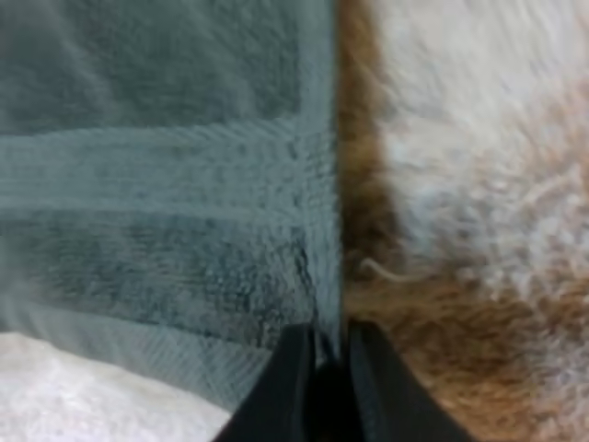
What's the distance from my viewpoint to the point at column 468, row 384?
=> about 11 cm
Measure the straight-line distance from the point at column 367, row 234 to the point at column 455, row 373.
=> about 3 cm
What depth does the camera see the point at column 367, row 234 at?
=> about 11 cm
What's the range from the camera to the point at column 455, row 373?
=> about 11 cm
